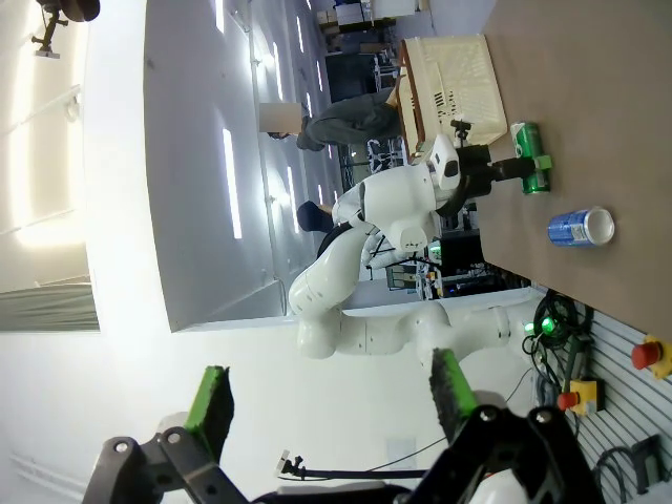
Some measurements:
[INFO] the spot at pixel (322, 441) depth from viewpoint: 2.02 meters
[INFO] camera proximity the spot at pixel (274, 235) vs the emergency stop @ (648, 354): The emergency stop @ (648, 354)
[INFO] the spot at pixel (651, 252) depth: 0.33 meters
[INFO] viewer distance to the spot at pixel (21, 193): 2.77 meters
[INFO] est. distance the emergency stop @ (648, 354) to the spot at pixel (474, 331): 0.58 meters
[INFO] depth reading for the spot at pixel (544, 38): 0.48 meters
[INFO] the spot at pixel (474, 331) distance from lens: 0.97 meters
